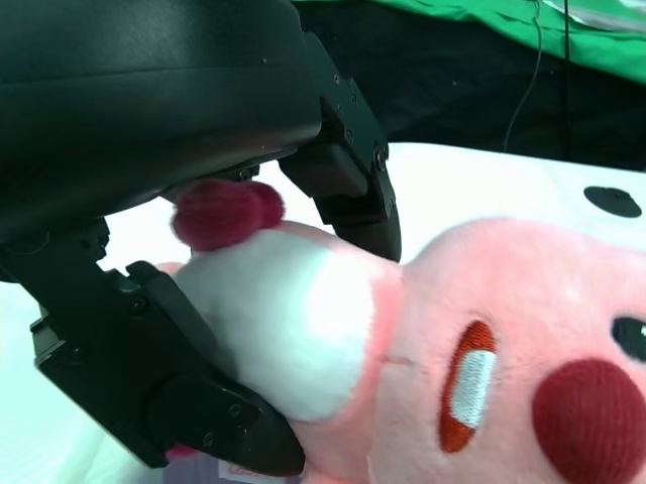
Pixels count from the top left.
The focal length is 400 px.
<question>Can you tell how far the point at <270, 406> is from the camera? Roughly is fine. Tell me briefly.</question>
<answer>The point at <270, 406> sits 9 cm from the camera.</answer>
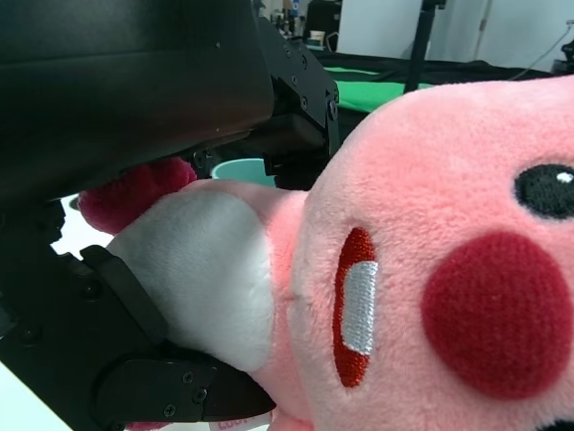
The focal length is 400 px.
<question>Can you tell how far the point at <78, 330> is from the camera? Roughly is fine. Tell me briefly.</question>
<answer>The point at <78, 330> sits 8 cm from the camera.</answer>
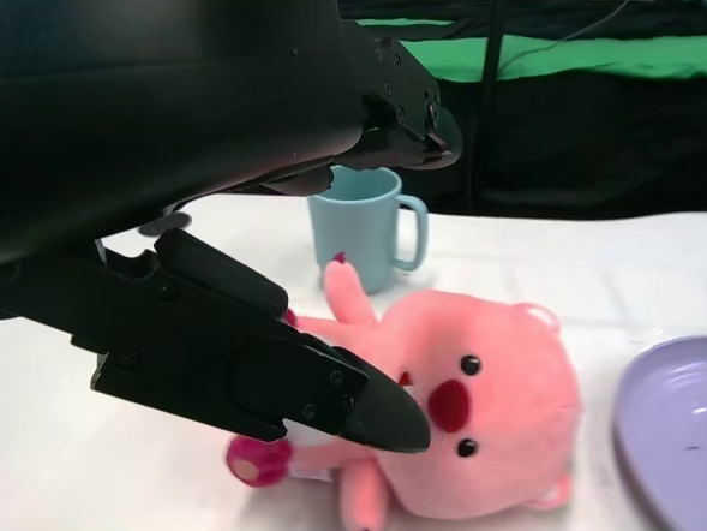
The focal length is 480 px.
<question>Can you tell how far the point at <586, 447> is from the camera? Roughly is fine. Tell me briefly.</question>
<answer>The point at <586, 447> sits 29 cm from the camera.</answer>
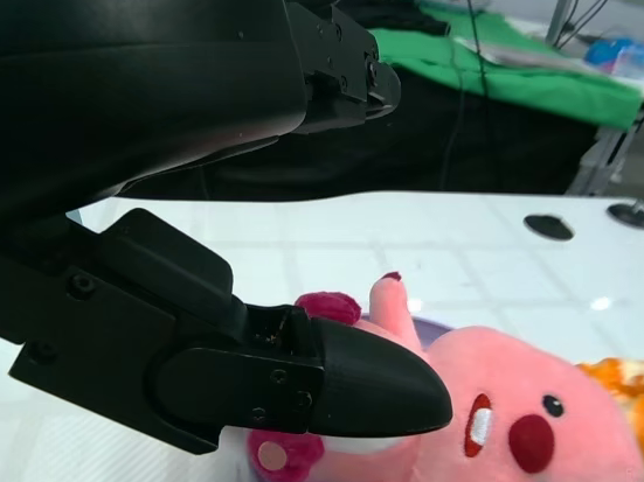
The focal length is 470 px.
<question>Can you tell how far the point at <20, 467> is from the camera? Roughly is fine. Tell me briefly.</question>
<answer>The point at <20, 467> sits 25 cm from the camera.</answer>
